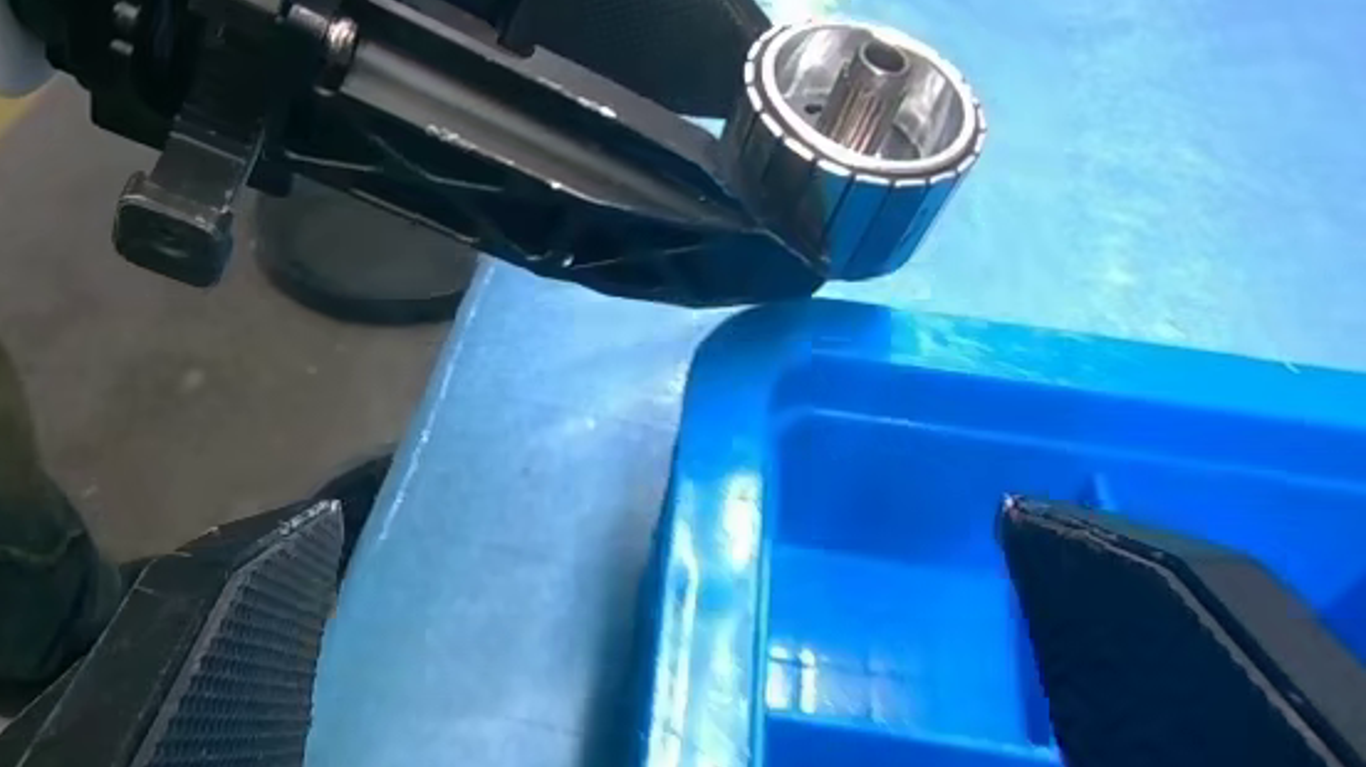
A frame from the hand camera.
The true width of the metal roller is 1.2 inches.
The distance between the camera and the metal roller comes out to 5.0 inches.
